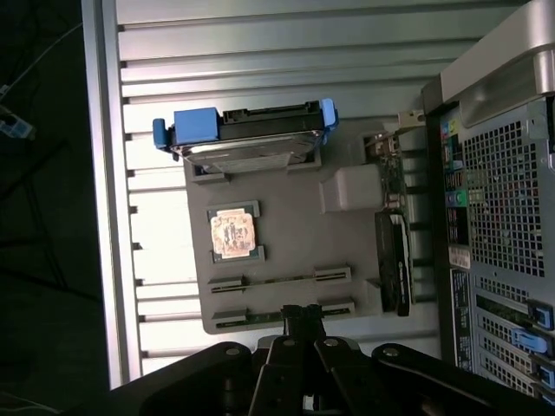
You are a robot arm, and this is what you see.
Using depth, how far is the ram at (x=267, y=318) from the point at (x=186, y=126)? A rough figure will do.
22 cm
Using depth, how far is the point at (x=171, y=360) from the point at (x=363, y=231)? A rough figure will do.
25 cm
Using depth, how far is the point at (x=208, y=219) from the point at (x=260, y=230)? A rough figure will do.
6 cm
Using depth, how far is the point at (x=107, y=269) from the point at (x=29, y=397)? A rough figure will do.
125 cm
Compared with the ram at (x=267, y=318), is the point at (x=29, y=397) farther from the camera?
yep
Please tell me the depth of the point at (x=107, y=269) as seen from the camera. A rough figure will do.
37 cm
